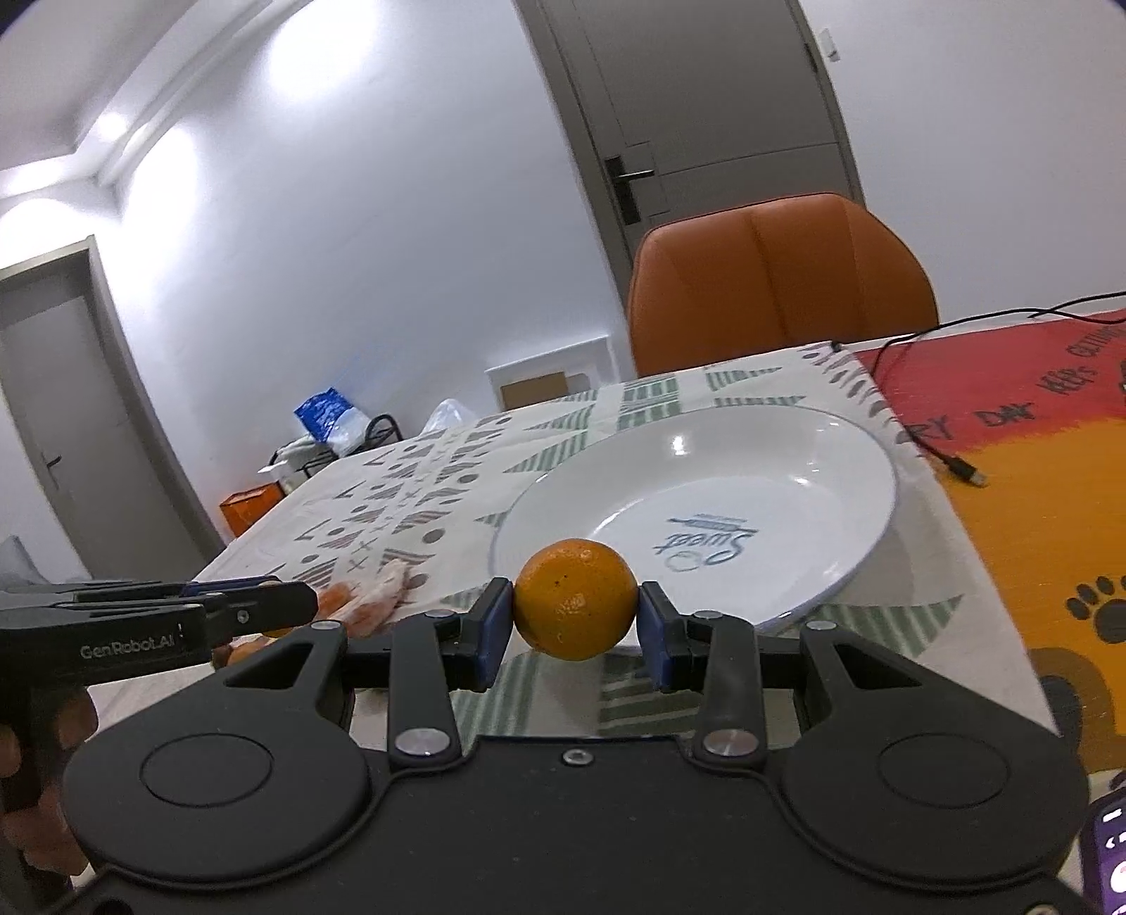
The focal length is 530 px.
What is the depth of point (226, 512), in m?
2.309
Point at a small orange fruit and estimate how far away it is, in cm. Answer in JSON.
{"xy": [576, 592], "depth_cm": 12.3}
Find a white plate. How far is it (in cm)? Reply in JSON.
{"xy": [752, 509], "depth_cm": 28.2}
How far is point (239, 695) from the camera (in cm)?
5.8
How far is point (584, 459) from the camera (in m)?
0.338
